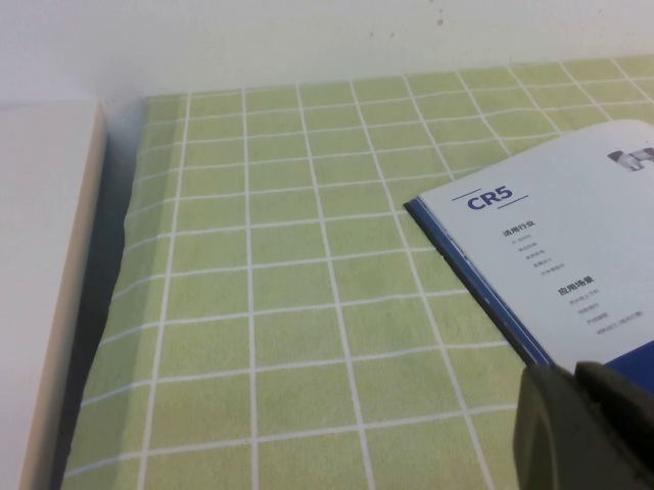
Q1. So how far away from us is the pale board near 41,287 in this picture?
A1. approx. 40.1 cm

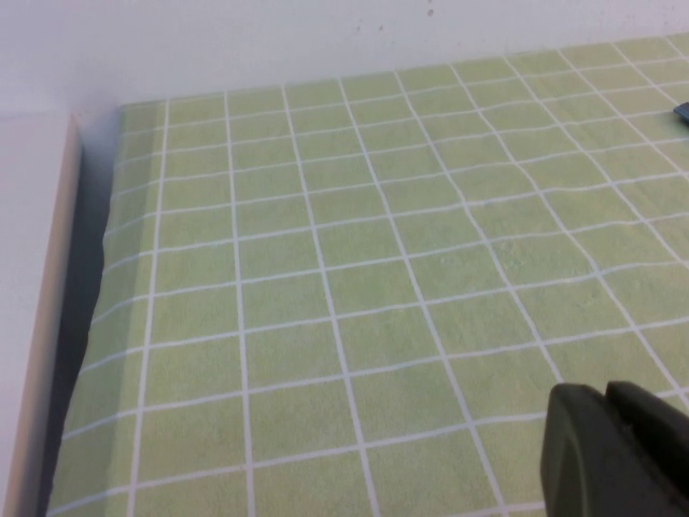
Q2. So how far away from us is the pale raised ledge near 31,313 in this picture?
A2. approx. 39.5 cm

